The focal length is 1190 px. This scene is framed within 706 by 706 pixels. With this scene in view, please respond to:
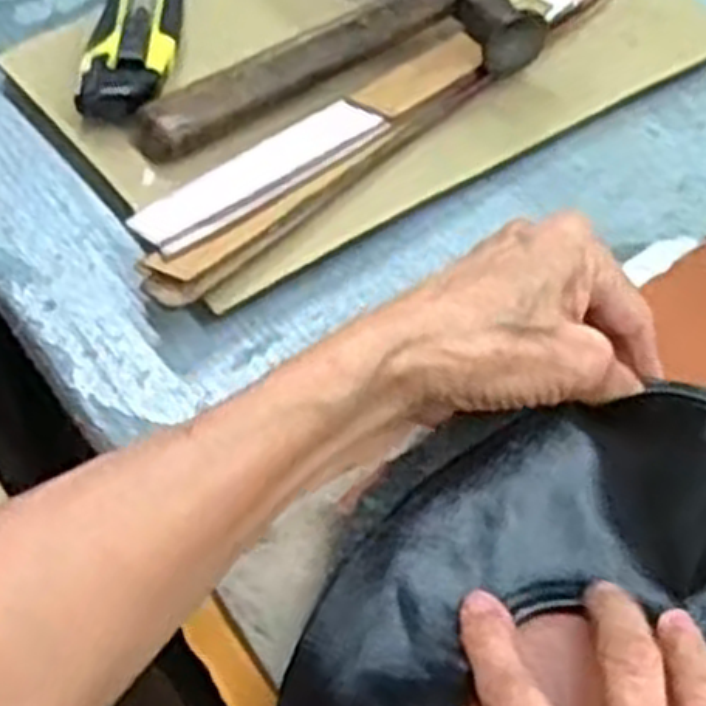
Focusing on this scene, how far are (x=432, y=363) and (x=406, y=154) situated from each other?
18.1 centimetres

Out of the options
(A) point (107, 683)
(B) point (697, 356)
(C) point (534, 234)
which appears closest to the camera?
(A) point (107, 683)

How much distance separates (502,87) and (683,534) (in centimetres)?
24.1

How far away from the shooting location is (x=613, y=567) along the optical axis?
384mm

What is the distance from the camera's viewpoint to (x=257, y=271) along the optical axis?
1.538 ft

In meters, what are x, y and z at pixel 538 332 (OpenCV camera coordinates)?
(0.055, -0.006, 0.355)

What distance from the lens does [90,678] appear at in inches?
10.80

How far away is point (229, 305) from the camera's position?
467 mm

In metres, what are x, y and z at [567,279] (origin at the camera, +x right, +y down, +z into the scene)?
(0.068, -0.023, 0.375)

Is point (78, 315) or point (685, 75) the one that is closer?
point (78, 315)

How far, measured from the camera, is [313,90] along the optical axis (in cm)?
51.6

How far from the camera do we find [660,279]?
0.46m

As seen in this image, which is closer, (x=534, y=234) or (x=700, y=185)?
(x=534, y=234)

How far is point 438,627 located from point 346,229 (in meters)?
0.18

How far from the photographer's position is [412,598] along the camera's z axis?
373mm

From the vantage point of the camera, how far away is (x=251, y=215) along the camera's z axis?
1.545 feet

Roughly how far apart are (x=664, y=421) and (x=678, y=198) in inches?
6.81

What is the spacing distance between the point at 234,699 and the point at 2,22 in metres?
0.35

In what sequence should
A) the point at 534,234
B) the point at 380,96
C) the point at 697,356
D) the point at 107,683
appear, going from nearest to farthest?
the point at 107,683 < the point at 534,234 < the point at 697,356 < the point at 380,96

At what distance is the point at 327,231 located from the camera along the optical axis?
48.3cm

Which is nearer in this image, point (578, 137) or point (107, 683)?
point (107, 683)

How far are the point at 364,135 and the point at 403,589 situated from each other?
20.9 cm

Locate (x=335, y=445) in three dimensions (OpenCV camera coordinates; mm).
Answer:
(-5, 26, 336)
